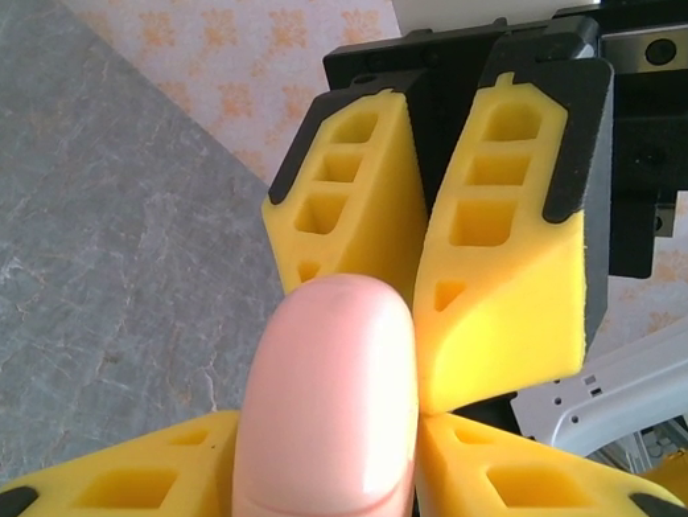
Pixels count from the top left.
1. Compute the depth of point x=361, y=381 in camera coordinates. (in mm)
Depth: 68 millimeters.
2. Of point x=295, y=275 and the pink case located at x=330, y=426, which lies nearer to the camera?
It looks like the pink case located at x=330, y=426 is nearer.
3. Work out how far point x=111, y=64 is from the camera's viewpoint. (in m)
Close to 0.623 meters.
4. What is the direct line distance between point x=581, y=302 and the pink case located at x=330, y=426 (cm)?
~5.0 centimeters
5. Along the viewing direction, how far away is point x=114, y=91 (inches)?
Looks like 23.3 inches.
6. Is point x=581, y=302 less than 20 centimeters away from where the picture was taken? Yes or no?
yes
